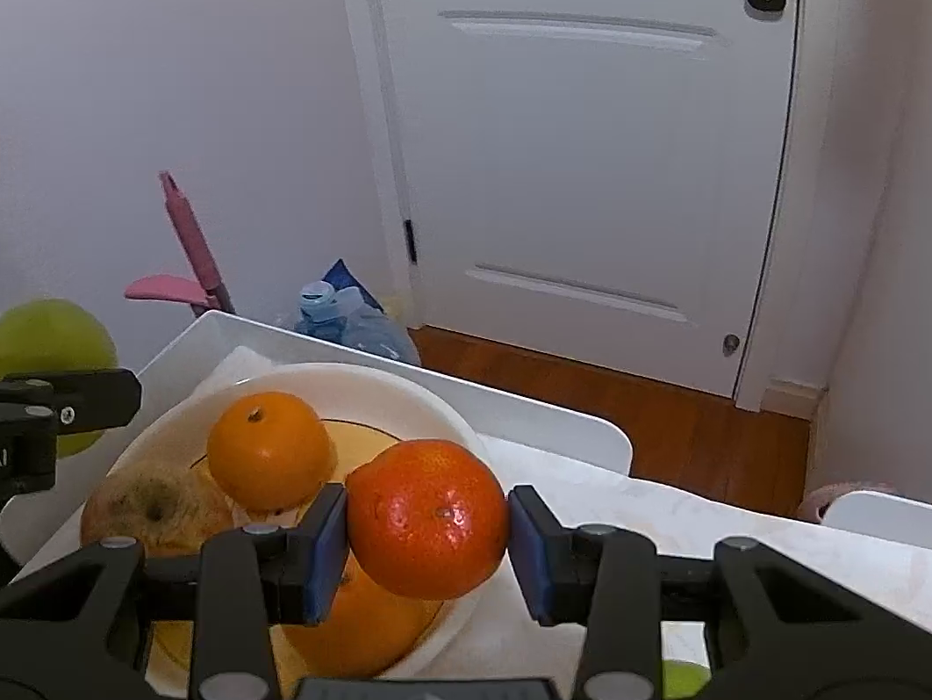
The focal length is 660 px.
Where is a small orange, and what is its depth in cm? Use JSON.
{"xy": [426, 512], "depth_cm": 12.4}
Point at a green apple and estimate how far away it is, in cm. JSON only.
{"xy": [52, 334], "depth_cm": 18.2}
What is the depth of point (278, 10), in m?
1.010
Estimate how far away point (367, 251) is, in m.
1.456
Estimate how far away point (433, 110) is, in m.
1.242
